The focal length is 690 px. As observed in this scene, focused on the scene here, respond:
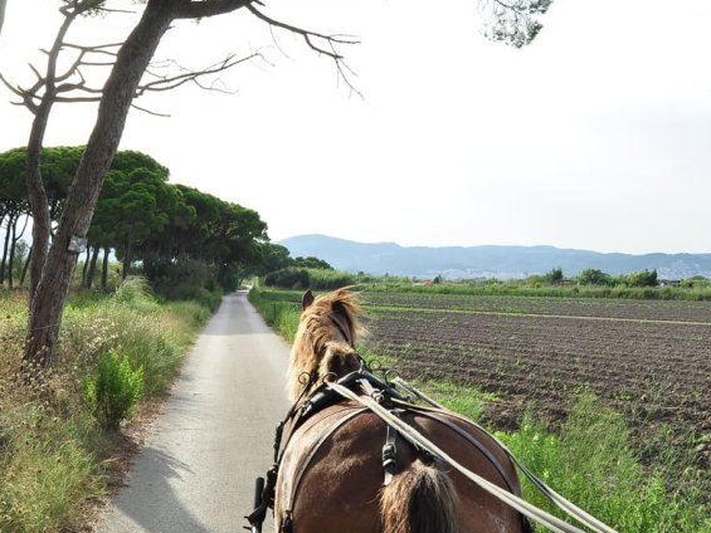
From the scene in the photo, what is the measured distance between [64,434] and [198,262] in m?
37.6

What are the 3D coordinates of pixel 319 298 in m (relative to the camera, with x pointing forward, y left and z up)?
(4.92, 0.26, -0.23)

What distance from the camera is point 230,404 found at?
10.5 m

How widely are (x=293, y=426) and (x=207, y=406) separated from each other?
23.7ft

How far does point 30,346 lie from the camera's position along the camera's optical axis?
823 centimetres

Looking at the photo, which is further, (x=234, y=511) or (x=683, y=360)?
(x=683, y=360)

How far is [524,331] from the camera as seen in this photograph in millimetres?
28118

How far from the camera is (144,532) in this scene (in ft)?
17.2

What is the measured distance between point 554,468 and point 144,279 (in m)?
15.2

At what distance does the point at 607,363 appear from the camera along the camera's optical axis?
18.2 m

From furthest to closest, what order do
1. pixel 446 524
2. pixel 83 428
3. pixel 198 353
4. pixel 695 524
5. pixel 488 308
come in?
1. pixel 488 308
2. pixel 198 353
3. pixel 83 428
4. pixel 695 524
5. pixel 446 524

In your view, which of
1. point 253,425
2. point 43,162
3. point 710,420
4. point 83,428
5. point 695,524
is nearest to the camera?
point 695,524

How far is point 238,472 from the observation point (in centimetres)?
700

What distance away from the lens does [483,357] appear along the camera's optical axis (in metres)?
18.7

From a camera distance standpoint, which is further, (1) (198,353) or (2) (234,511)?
(1) (198,353)

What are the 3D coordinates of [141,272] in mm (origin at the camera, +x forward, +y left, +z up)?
(35983, 11259, -305)

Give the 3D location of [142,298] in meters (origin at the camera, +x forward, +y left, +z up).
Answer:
(17.60, 5.47, -0.83)

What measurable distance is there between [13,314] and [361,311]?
8.94m

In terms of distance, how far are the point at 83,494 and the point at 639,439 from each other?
680cm

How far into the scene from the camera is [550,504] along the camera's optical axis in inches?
192

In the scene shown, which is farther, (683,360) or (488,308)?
(488,308)

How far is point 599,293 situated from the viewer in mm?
64481

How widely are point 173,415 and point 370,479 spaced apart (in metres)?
7.61
